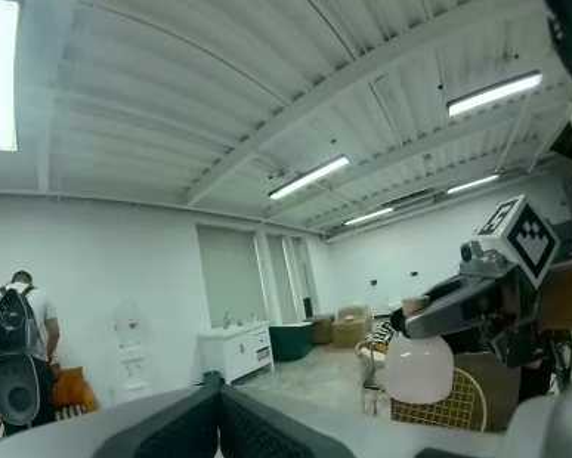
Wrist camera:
Q1. How far away from the viewer does pixel (260,118) sit?
[A] 2.3 m [B] 1.2 m
A1. A

Q2. What distance separates pixel (299,279) from the camera?
[A] 11.1 m [B] 5.4 m
A2. B

Q3. Which has the larger depth value, pixel (123,95) or pixel (371,319)?
[A] pixel (123,95) [B] pixel (371,319)
A3. B

Q4. Pixel (368,206) is less than 3 m from camera, true?
[A] Yes [B] No
A4. B

Q5. Does pixel (127,353) fall at a range of less than 3.4 m from the camera?
[A] No [B] Yes
A5. B

Q6. Camera-to-pixel (368,247) range?
[A] 6.2 m [B] 13.7 m
A6. A

